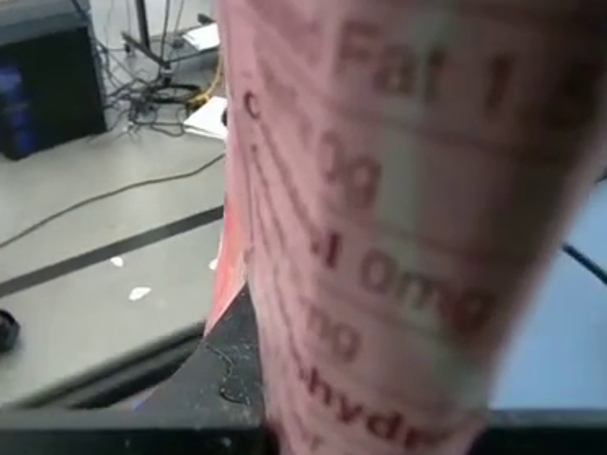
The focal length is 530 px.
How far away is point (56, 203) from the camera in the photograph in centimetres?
183.7

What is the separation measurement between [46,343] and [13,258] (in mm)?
414

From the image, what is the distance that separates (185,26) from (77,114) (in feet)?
3.439

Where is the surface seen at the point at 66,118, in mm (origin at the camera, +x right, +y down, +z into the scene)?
(-994, -459, 2089)

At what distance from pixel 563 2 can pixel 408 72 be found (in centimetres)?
1.2

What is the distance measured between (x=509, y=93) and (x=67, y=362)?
1.430 metres

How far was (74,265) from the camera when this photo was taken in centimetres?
158.4

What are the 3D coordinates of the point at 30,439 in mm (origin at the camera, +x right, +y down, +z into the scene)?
(-18, 14, 32)

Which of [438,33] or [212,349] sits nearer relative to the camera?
[438,33]

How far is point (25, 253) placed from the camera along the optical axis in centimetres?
160.9

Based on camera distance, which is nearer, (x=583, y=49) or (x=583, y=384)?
(x=583, y=49)

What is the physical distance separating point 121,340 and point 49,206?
73.4 cm

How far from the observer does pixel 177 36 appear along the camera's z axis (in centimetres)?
280.4

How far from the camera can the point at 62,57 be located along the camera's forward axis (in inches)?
76.67

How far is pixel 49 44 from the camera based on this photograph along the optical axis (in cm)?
189.0

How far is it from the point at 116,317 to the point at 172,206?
1.775 feet

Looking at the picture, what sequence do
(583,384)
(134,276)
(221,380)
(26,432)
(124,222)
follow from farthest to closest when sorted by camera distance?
(124,222)
(134,276)
(583,384)
(221,380)
(26,432)

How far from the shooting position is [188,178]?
1.999 meters

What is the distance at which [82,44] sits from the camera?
77.54 inches

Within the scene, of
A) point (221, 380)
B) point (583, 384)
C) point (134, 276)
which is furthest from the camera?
point (134, 276)

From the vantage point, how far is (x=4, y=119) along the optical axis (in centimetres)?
193.9

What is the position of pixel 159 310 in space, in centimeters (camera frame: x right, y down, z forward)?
(-41.0, 23.6, 146.0)

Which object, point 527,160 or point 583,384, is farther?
point 583,384
